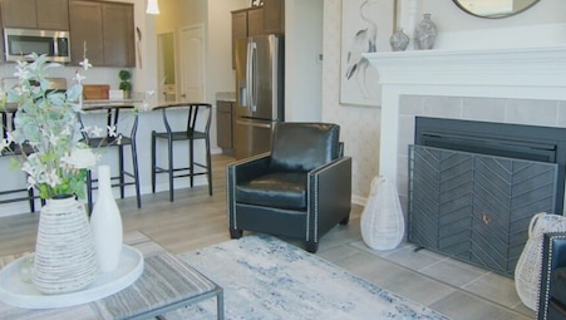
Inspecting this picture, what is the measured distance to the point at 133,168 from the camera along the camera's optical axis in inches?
176

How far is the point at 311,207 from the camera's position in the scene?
3.11m

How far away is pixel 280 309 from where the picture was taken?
7.91 ft

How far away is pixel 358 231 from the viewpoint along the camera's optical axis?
364cm

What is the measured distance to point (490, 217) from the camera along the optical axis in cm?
283

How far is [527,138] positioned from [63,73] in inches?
249

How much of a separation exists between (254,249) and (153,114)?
7.53 ft

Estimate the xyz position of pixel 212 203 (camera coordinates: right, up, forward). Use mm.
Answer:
(-690, -430, 4453)

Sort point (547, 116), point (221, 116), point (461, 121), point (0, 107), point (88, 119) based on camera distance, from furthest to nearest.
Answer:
point (221, 116) > point (88, 119) > point (461, 121) > point (547, 116) > point (0, 107)

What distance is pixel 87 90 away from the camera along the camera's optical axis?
6.76 meters

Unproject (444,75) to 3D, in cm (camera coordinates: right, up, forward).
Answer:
(111, 58, 299)

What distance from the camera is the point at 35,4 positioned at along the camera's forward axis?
602 centimetres

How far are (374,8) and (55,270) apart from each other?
3488mm

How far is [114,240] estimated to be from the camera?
1.88 meters

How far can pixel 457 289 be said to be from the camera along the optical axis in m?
2.64

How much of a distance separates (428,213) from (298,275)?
1.08 metres

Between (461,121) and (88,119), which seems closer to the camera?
(461,121)

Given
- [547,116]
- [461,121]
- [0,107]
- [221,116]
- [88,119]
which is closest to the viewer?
[0,107]

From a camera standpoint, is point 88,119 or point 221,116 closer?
point 88,119

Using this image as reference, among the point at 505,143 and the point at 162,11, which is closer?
the point at 505,143

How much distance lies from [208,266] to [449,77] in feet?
6.72

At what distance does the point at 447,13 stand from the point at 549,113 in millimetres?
1007

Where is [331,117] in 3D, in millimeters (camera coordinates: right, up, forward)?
(531, 462, 4748)
